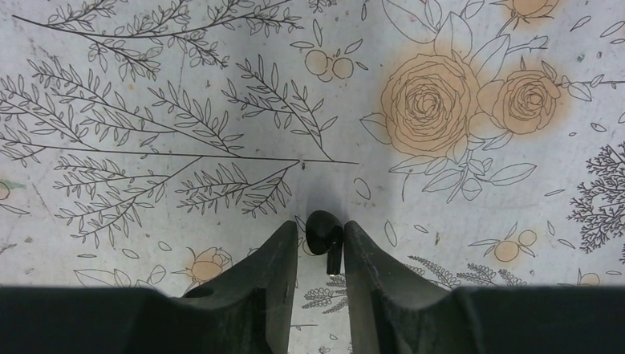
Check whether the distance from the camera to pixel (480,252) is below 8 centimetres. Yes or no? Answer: no
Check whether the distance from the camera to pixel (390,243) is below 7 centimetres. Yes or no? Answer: no
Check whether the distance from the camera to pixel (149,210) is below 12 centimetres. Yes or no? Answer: no
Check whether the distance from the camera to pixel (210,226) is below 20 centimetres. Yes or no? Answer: yes
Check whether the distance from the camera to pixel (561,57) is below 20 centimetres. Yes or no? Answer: yes
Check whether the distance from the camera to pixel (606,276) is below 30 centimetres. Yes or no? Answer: yes
